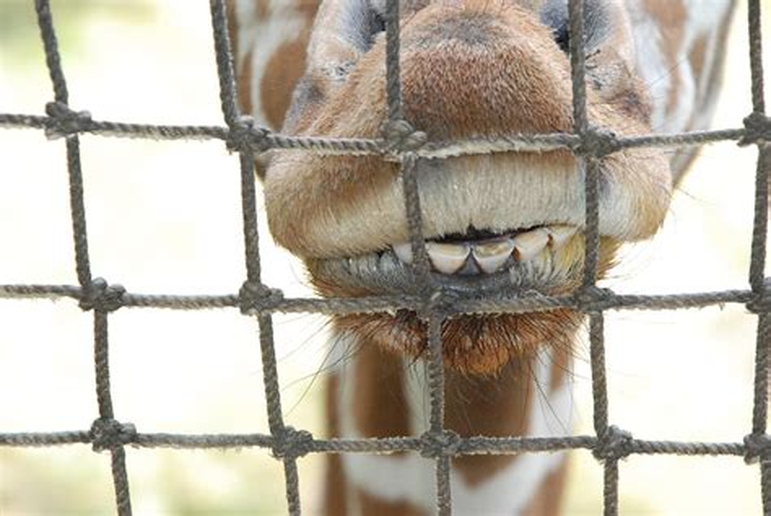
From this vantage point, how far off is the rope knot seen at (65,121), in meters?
The rope knot seen at (65,121) sits about 1.30 meters away.
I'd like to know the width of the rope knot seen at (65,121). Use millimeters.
That'd be about 29 millimeters.
